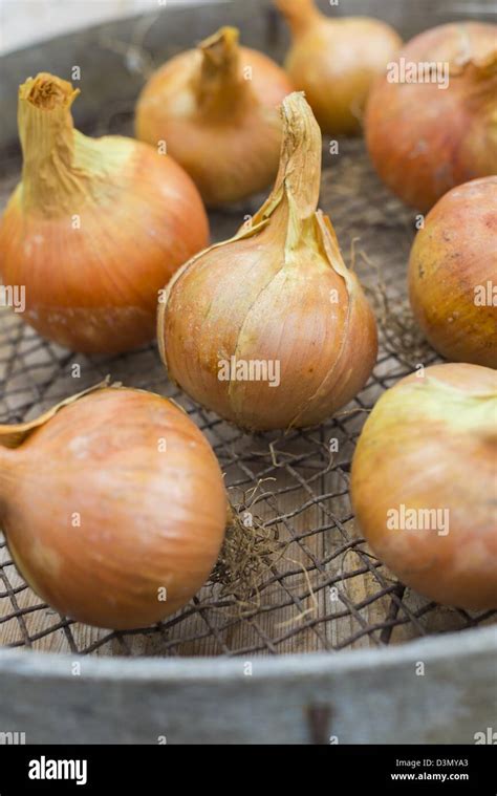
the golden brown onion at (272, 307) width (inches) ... 2.8
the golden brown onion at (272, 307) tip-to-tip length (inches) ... 4.4
